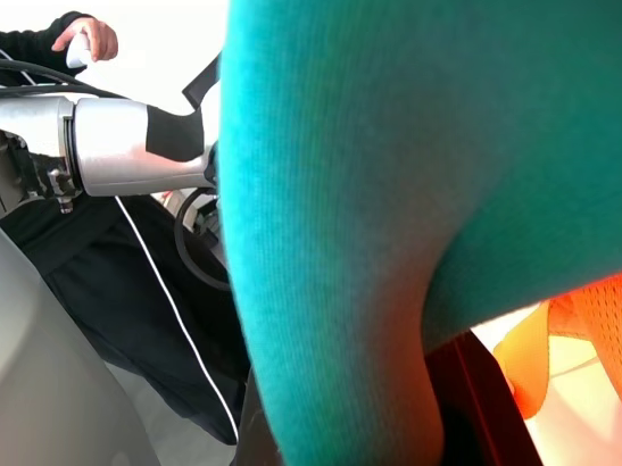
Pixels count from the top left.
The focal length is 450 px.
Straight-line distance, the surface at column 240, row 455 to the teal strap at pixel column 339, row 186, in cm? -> 4.0 centimeters.
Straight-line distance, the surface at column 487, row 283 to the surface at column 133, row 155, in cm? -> 28.8 centimeters.
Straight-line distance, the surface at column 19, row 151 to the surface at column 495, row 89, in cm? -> 30.5 centimeters.
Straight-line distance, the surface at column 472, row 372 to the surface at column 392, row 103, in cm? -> 3.9 centimeters.
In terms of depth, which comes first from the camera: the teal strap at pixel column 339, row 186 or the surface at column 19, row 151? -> The teal strap at pixel column 339, row 186.
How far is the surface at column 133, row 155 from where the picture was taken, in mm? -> 303 millimeters.
